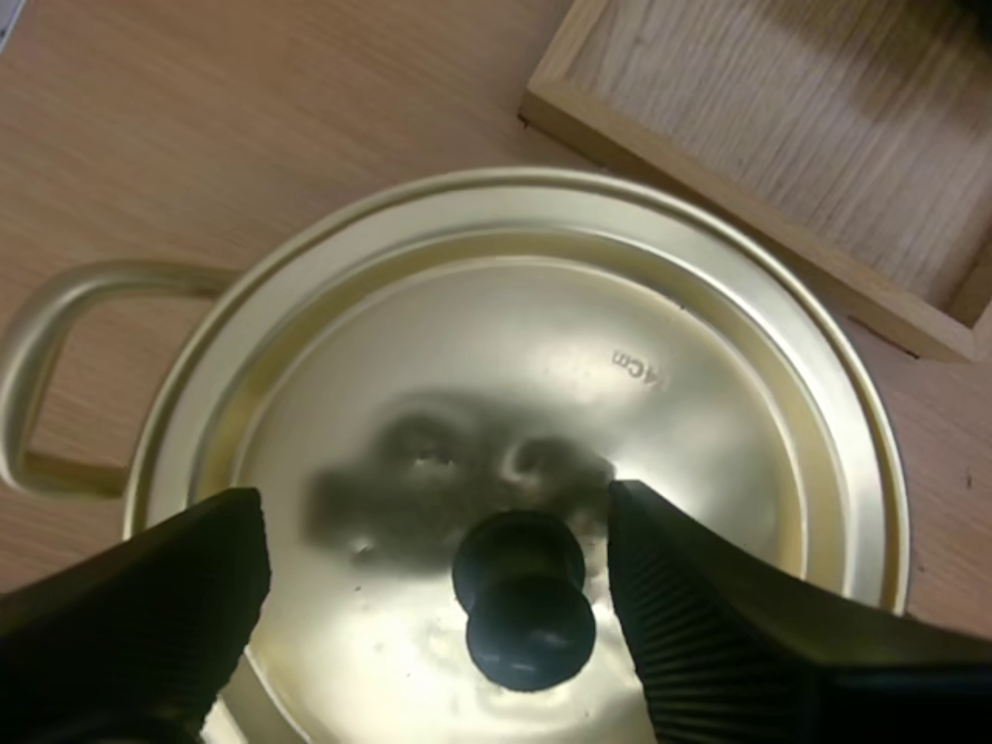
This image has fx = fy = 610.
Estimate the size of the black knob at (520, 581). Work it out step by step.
True size ≈ 3.5 cm
Opposite edges: (507, 514), (542, 689)
Size in the image = √((542 - 507)² + (689 - 514)²) = 178 px
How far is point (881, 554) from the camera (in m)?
0.135
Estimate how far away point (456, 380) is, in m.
0.126
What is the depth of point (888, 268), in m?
0.195
